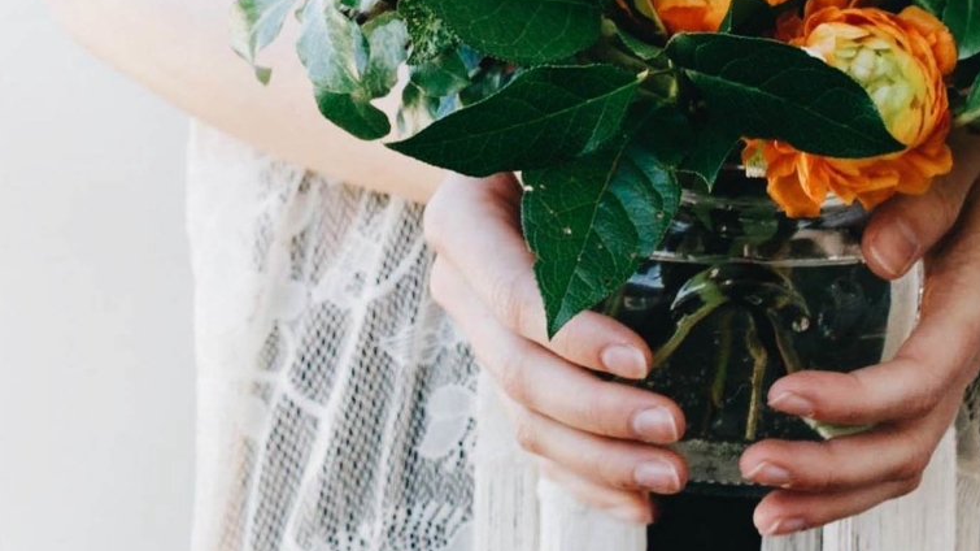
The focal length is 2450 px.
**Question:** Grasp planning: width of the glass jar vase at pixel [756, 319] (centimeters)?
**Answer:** It measures about 10.5 centimeters.

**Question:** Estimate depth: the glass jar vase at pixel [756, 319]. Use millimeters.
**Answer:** About 888 millimeters from the camera.

